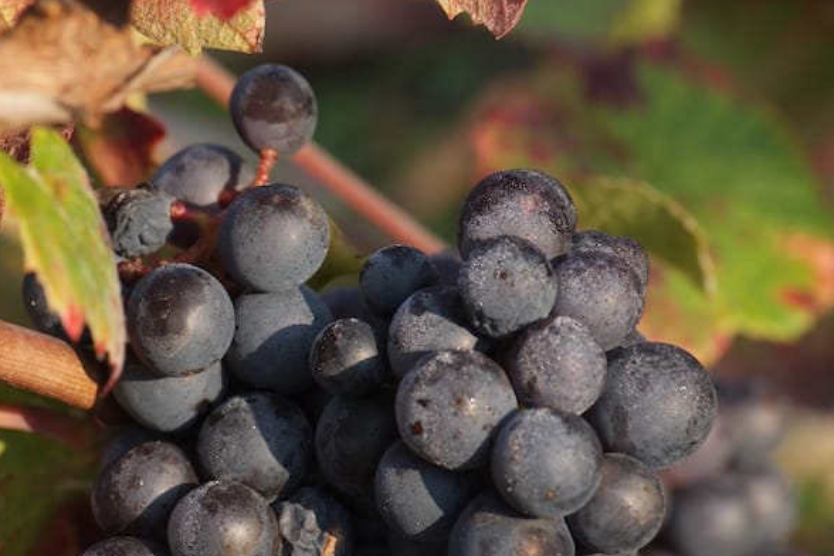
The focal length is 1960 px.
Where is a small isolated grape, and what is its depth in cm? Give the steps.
Position in the image: (274, 108)
Opposite edges: (247, 71), (301, 146)
Size in the image = √((301 − 247)² + (146 − 71)²) = 92 px
Actual size ≈ 1.1 cm
Depth = focal length × actual size ÷ size in the image = 1960 × 1.1 ÷ 92 = 23.4 cm
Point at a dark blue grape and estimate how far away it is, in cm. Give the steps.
Position in the image: (654, 403)
Opposite edges: (644, 342), (663, 467)
Size in the image = √((663 − 644)² + (467 − 342)²) = 126 px
Actual size ≈ 1.3 cm
Depth = focal length × actual size ÷ size in the image = 1960 × 1.3 ÷ 126 = 20.2 cm
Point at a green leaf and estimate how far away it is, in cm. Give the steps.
Position in the image: (67, 240)
Opposite edges: (30, 138), (118, 370)
Size in the image = √((118 − 30)² + (370 − 138)²) = 248 px
Actual size ≈ 2.5 cm
Depth = focal length × actual size ÷ size in the image = 1960 × 2.5 ÷ 248 = 19.8 cm
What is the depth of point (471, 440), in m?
0.201
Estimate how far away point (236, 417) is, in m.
0.216
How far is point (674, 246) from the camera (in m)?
0.292
